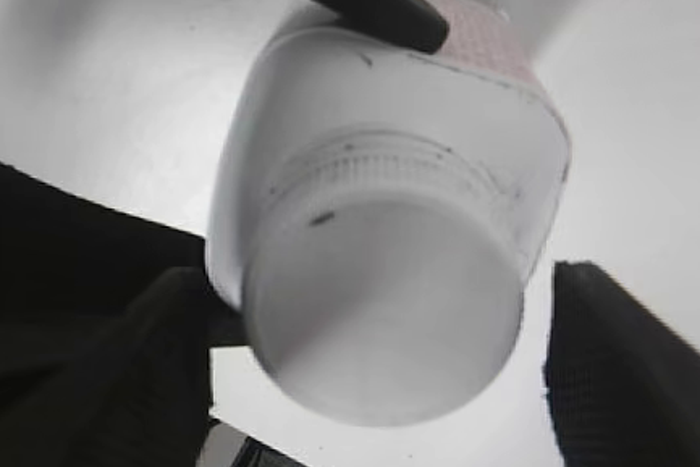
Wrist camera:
the cap range from camera (centimeters) ... 10
the cap aperture needed (centimeters) ... 4
